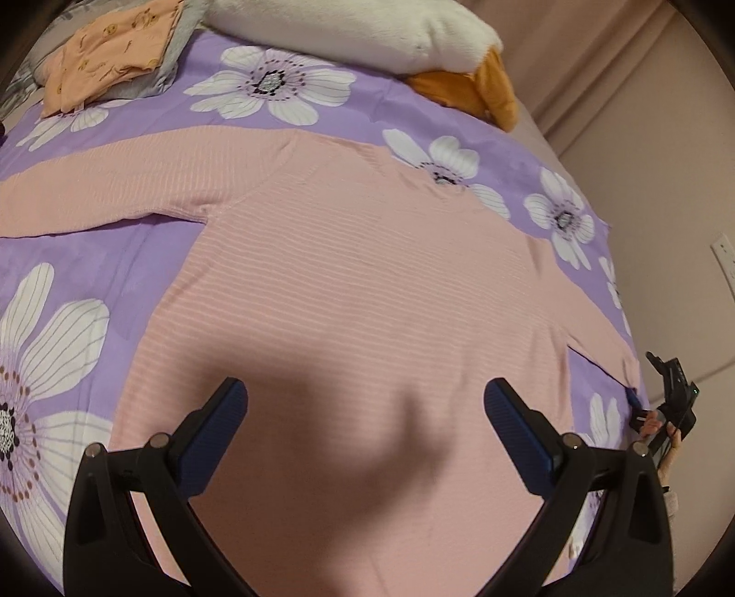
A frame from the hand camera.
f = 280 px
**Question:** Depth of the surface at (x=515, y=433) from the viewer?
**Answer:** 79 millimetres

**Question:** If I'm looking through this camera, how far away is the surface at (x=386, y=290)?
**Answer:** 211 millimetres

**Question:** Tell me the distance from the viewpoint to the surface at (x=187, y=392).
**Answer:** 123 millimetres

**Question:** What's the z-distance of the surface at (x=259, y=324) from the camera?
**Answer:** 160 millimetres

**Question:** how far is it the surface at (x=535, y=317) to the surface at (x=526, y=226)
**Answer:** 195 millimetres

